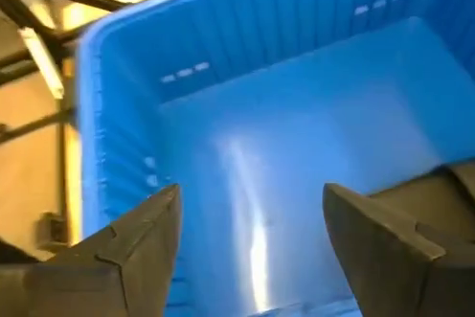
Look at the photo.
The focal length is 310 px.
Input: Determine the axial distance between the fingertips and the black slide located at <462, 202>.
Output: Only counting the approach direction, the black slide located at <462, 202> is forward of the fingertip plane by 22.2cm.
Input: is the black slide located at <462, 202> on the gripper's right side
Return a boolean.
Output: true
Input: How much up or down, in end-effector terms, separates the jaws' aim from the black slide located at <462, 202>?
Output: In the gripper frame, the vertical correction needed to align with the black slide located at <462, 202> is 14.0cm down.
